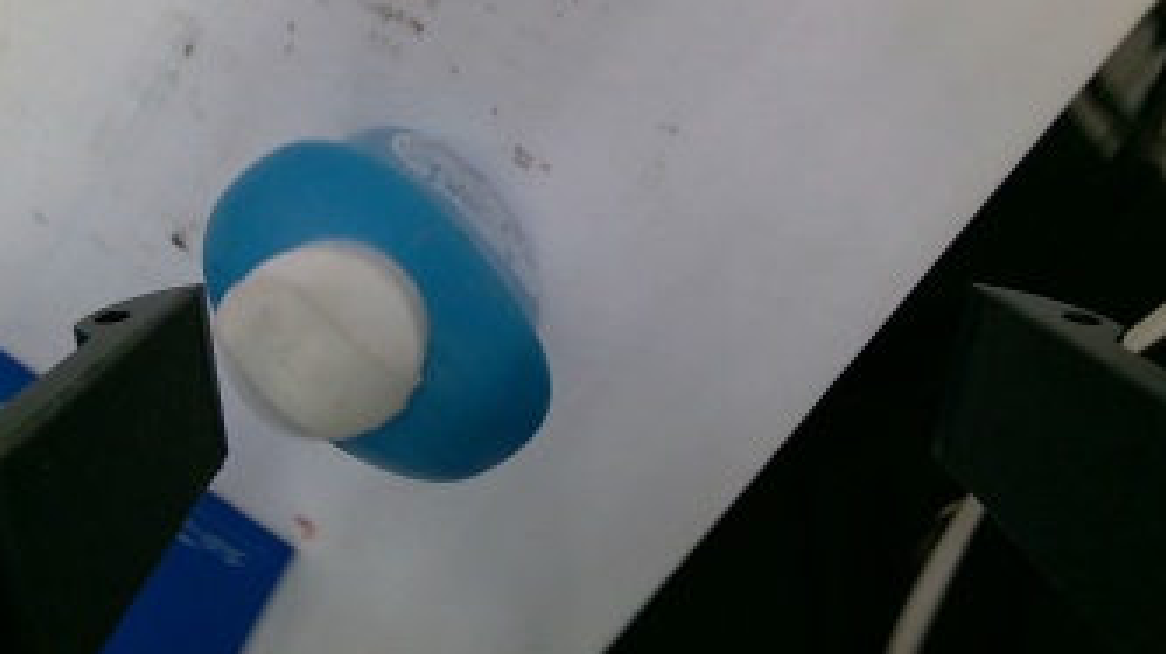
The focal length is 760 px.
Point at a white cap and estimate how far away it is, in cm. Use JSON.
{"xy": [323, 320], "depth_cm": 11.6}
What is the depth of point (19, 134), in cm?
30.3
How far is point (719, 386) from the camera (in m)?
0.324
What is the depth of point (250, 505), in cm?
33.6
